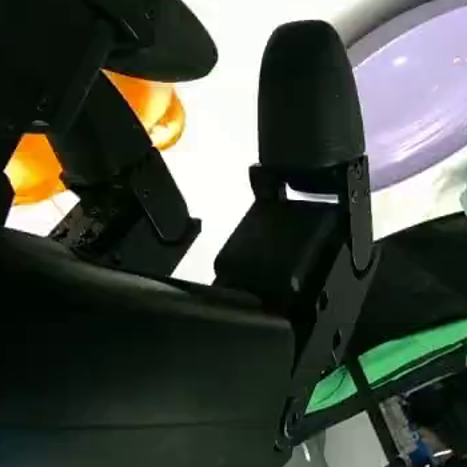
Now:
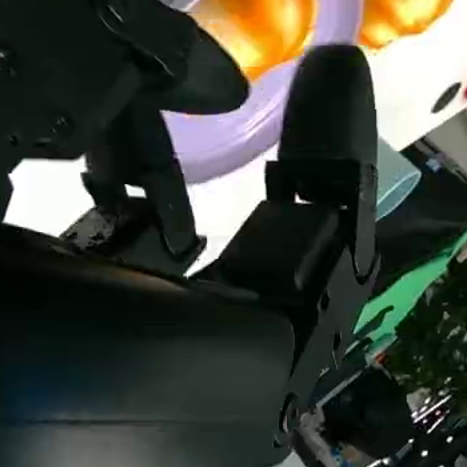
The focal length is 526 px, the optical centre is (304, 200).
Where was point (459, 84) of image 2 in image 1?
out of view
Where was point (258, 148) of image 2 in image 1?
[405, 174]
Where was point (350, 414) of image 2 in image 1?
[437, 404]
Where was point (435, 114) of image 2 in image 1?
out of view
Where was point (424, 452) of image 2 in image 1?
out of view
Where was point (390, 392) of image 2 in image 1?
out of view
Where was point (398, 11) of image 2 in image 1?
out of view
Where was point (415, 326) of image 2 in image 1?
out of view
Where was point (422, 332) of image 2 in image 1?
out of view
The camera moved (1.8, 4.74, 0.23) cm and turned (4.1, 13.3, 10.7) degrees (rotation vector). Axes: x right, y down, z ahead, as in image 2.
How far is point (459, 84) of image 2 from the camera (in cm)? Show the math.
Same point in image 1: out of view, so can't triangulate
Depth ≈ 75.3 cm
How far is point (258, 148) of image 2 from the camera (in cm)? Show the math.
Same point in image 1: (405, 174)
Lens distortion: small
Corrected for the turn = (405, 174) rotated by (-4.1, -13.3, -10.7) degrees = (279, 205)
Shift in y = 205 - 148 = 57 px
Pixels from centre = 205 - 200 = 5 px
Depth = (focal length × move down - pixels from centre × move ahead) / shift = (526 × 4.74 - 5 × 0.23) / 57 = (2493.24 - 1.15) / 57 = 2492.09 / 57 = 43.7 cm
